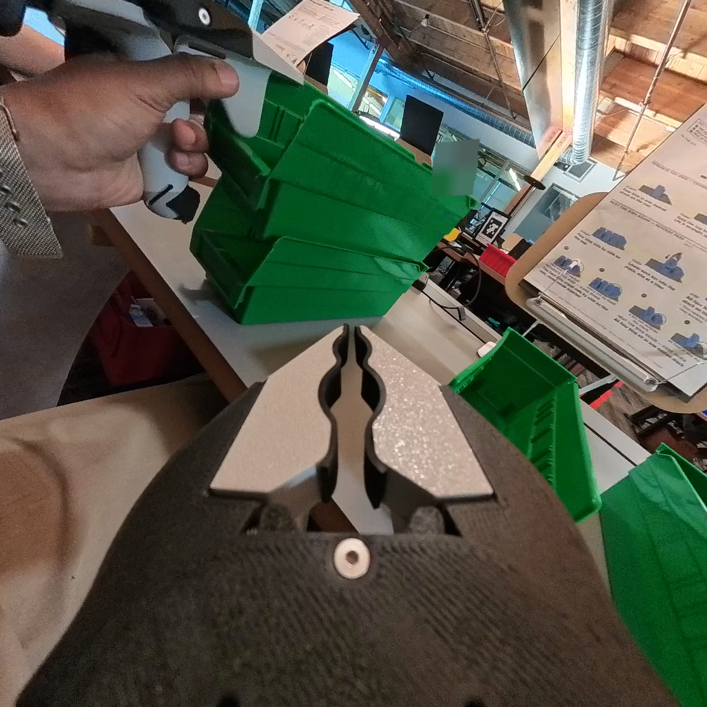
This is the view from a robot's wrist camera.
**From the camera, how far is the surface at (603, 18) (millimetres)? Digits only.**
2573

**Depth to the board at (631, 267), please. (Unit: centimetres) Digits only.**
46.8

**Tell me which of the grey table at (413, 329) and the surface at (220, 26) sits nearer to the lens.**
surface at (220, 26)

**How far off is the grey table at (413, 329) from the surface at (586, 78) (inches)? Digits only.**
187.1

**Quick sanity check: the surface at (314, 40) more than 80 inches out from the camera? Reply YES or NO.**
NO

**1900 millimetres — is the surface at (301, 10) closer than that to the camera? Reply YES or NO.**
YES

